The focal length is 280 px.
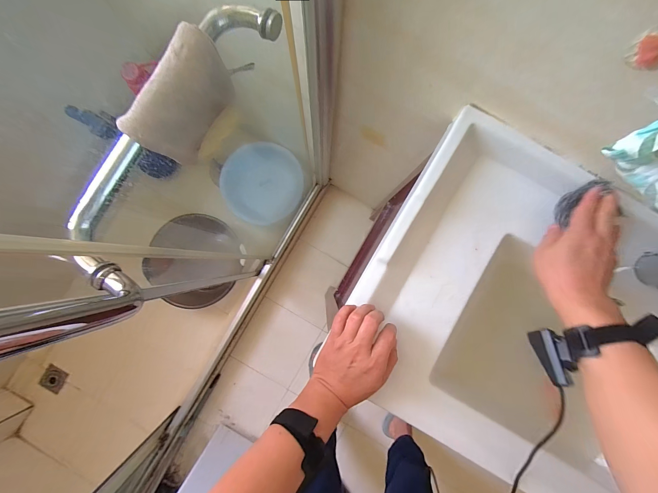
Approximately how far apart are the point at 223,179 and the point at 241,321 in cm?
61.8

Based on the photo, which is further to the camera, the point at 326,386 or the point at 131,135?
the point at 326,386

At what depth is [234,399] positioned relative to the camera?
1.33 meters

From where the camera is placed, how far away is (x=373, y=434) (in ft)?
4.14

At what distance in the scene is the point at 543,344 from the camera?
1.219ft

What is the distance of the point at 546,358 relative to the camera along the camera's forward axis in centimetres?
36.5

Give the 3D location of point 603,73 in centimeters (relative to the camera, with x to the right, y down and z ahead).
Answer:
(29.3, -18.5, 29.9)

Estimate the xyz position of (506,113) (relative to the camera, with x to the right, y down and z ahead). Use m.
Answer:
(0.265, -0.198, 0.416)

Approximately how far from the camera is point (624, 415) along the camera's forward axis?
27.2 centimetres

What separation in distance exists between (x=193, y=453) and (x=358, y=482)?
78.0 cm

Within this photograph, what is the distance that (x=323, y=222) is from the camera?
1313 mm

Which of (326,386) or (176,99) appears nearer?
(176,99)

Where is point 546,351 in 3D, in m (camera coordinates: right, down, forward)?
(0.285, 0.138, 0.367)

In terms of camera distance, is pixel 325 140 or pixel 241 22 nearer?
pixel 241 22

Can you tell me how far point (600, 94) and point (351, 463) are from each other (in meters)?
1.51

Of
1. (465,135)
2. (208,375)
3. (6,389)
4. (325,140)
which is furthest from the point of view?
(6,389)

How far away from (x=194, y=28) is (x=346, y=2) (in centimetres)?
21.0

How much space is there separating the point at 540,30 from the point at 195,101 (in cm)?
40.0

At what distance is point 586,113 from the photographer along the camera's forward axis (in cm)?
34.7

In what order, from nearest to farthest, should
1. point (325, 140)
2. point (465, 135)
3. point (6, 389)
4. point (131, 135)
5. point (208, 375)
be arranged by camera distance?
point (131, 135) → point (465, 135) → point (325, 140) → point (208, 375) → point (6, 389)

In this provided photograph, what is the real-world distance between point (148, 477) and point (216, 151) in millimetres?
1382

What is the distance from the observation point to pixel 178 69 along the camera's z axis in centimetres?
31.2

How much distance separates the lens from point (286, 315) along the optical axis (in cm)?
136.8
